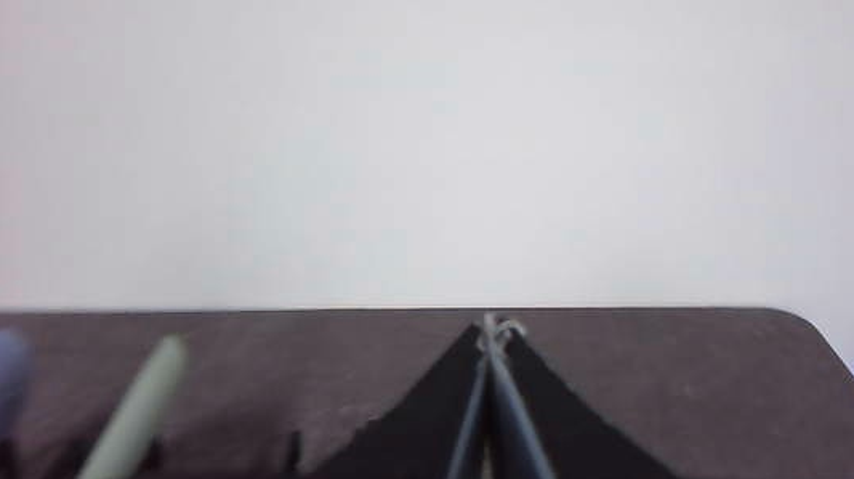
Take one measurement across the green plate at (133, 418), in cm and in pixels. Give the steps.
True span ≈ 3.3 cm
Edge pixels: (116, 410), (157, 434)
Apparent span = √((157 − 116)² + (434 − 410)²) = 48 px
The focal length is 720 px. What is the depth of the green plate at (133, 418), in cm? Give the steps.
Distance = focal length × true span ÷ apparent span = 720 × 3.3 ÷ 48 = 49.5 cm
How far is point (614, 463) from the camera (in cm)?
8.3
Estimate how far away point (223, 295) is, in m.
0.90
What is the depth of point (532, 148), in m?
0.83
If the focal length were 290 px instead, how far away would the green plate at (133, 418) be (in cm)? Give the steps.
Distance = focal length × true span ÷ apparent span = 290 × 3.3 ÷ 48 = 19.9 cm
